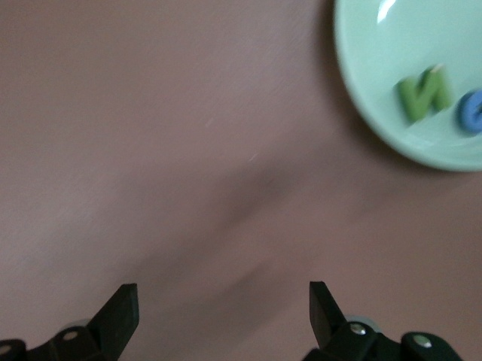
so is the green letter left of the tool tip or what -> No.
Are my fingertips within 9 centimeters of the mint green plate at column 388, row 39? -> No.
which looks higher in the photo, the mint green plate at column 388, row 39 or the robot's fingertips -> The mint green plate at column 388, row 39.
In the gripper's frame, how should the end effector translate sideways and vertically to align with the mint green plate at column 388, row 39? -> Right by 11.4 centimeters, then up by 15.5 centimeters.
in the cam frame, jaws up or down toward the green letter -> Up.
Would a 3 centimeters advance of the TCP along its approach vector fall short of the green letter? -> Yes.
